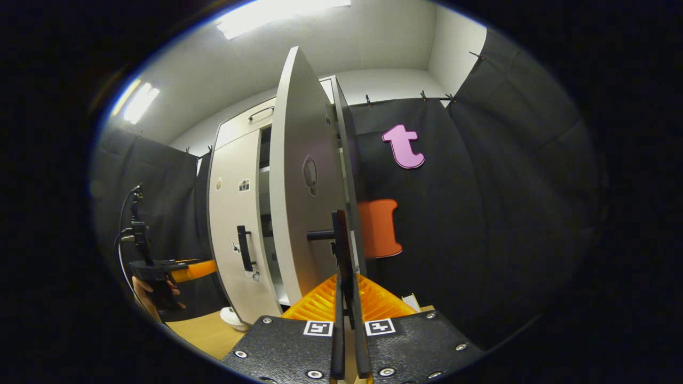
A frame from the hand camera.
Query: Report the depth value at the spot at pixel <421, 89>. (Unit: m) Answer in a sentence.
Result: From the viewpoint of this photo, the spot at pixel <421, 89> is 1.419 m away.
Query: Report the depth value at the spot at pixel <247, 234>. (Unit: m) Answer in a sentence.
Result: From the viewpoint of this photo, the spot at pixel <247, 234> is 0.365 m away.
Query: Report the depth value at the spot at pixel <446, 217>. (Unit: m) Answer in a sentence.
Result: From the viewpoint of this photo, the spot at pixel <446, 217> is 0.736 m away.
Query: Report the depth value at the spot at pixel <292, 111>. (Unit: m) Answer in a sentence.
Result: From the viewpoint of this photo, the spot at pixel <292, 111> is 0.161 m away.
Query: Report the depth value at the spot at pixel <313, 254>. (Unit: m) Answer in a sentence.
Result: From the viewpoint of this photo, the spot at pixel <313, 254> is 0.157 m away.
